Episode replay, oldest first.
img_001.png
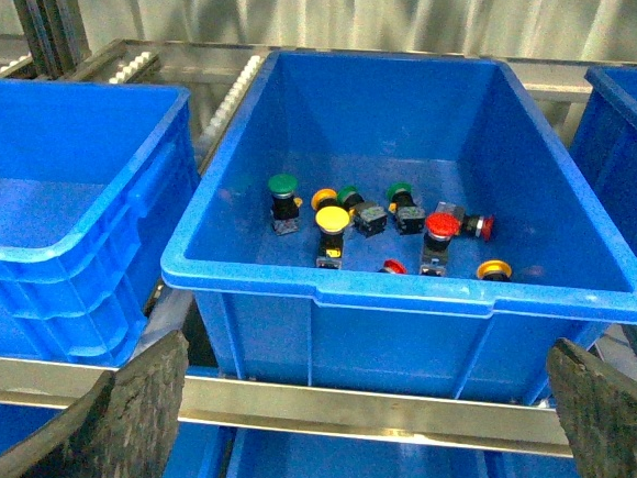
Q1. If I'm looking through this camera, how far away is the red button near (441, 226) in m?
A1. Roughly 0.547 meters.

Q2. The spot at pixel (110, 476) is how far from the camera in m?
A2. Around 0.071 meters.

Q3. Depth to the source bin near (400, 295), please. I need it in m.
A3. It's 0.300 meters away.

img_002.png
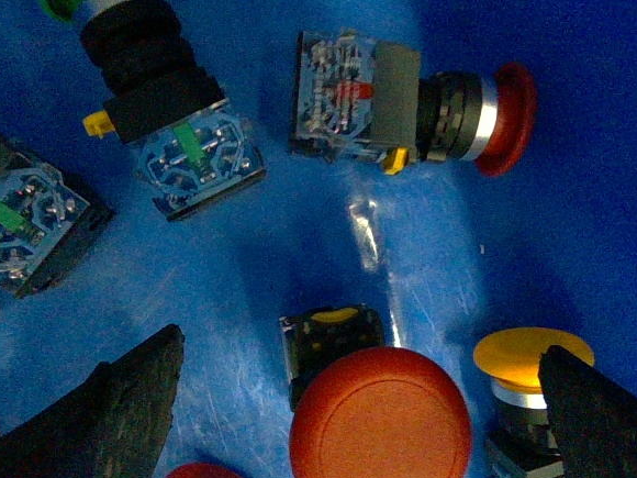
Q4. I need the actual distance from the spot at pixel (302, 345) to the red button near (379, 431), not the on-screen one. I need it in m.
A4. They're about 0.050 meters apart.

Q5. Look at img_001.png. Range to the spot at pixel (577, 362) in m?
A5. I'd say 0.090 meters.

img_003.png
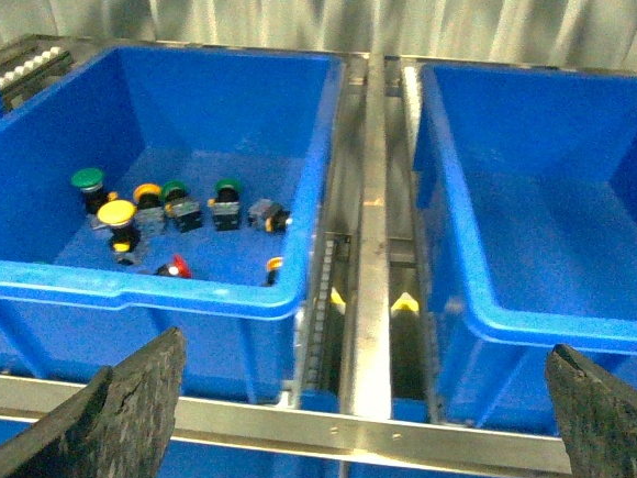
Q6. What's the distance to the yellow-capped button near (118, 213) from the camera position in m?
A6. About 0.520 meters.

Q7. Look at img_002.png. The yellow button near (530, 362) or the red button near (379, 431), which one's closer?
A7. Looks like the red button.

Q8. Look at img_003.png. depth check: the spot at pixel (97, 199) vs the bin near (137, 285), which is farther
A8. It's the spot at pixel (97, 199).

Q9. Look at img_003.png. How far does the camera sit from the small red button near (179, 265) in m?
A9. The depth is 0.512 meters.

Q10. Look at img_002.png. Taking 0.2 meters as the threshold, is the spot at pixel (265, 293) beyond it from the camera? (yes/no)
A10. no

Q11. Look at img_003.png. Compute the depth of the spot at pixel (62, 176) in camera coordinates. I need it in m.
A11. 0.548 meters, roughly.

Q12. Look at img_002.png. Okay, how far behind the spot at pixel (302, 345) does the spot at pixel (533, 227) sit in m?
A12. Around 0.020 meters, I think.

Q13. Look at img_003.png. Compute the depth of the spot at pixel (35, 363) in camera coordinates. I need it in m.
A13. Approximately 0.378 meters.

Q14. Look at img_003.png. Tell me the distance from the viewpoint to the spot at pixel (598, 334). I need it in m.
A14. About 0.276 meters.

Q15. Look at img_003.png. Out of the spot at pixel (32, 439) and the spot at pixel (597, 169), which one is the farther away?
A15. That would be the spot at pixel (597, 169).

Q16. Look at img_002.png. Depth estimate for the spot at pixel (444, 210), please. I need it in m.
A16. Maybe 0.166 meters.

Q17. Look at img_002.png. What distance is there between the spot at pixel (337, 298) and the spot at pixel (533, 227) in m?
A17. 0.073 meters or so.

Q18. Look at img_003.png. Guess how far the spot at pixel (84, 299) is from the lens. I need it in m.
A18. 0.295 meters from the camera.

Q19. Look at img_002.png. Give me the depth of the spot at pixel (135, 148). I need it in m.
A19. That's 0.120 meters.

